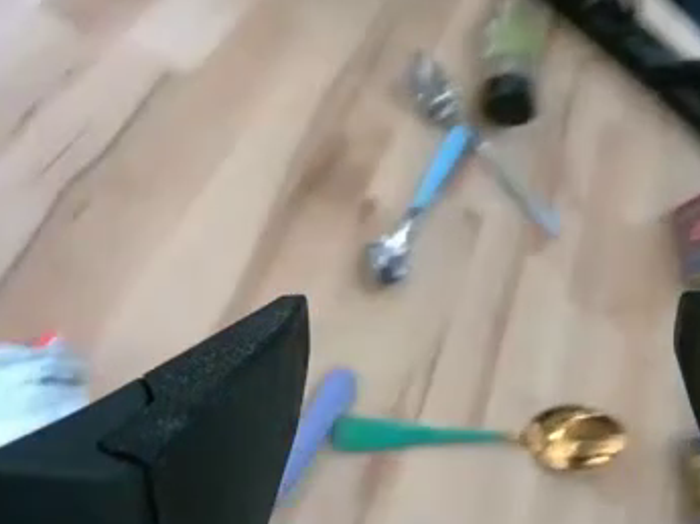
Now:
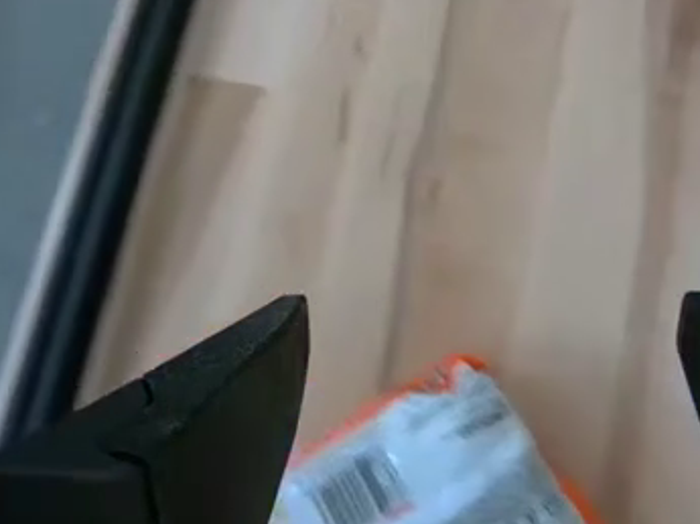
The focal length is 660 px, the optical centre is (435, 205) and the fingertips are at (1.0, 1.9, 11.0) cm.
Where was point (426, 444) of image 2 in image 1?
[1, 382]
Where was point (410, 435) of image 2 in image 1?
out of view
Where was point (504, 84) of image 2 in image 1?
[173, 156]
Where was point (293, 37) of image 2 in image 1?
[8, 35]
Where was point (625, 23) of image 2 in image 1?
[274, 159]
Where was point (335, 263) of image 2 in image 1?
out of view
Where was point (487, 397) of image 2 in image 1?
[71, 364]
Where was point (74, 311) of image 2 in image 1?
out of view
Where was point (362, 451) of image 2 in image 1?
out of view
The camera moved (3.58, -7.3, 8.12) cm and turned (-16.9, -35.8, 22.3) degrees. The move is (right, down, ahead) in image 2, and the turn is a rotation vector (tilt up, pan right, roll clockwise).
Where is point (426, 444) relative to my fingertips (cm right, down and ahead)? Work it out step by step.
Same point in image 1: (1, 382)
Lens distortion: small
Without the rotation = (1, 382) rotated by (16.9, 35.8, -22.3) degrees = (508, 221)
Parallax in y = 221 - 444 = -223 px
Pixels from centre = 221 - 205 = 16 px
Depth = (focal length · move down - pixels from centre · move ahead) / parallax = (660 · (-7.3) - 16 · 8.12) / (-223) = (-4818 - 129.92) / (-223) = -4947.92 / (-223) = 22.2 cm
Right of the camera = (x - centre x) · depth / focal length = (426 - 435) · 22.2 / 660 = -0.3 cm
Down from the camera = (y - centre y) · depth / focal length = (444 - 205) · 22.2 / 660 = 8.0 cm
From the fingertips = (right, down, depth) - fingertips = (-0.3, 8.0, 22.2) - (1.0, 1.9, 11.0) = (-1.3, 6.1, 11.2) cm
Would closing now pinch that exact spot? no
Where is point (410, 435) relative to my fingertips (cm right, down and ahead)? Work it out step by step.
Same point in image 1: out of view, so can't triangulate
Depth by eye ≈ 22.5 cm
Right of the camera = (x - centre x) · depth / focal length = (410 - 435) · 22.5 / 660 = -0.9 cm
Down from the camera = (y - centre y) · depth / focal length = (435 - 205) · 22.5 / 660 = 7.8 cm
From the fingertips = (right, down, depth) - fingertips = (-0.9, 7.8, 22.5) - (1.0, 1.9, 11.0) = (-1.9, 5.9, 11.5) cm
Would closing now pinch that exact spot? no
